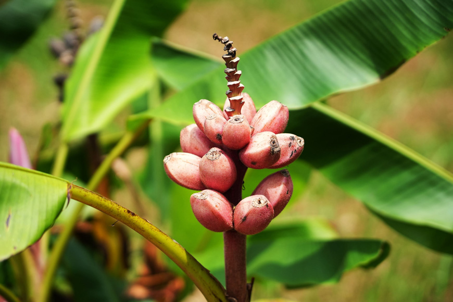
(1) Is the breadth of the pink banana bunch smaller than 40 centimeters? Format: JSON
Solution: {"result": true}
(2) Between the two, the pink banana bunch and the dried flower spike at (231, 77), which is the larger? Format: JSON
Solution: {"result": "pink banana bunch"}
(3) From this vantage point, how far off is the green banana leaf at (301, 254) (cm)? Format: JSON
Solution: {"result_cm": 117.5}
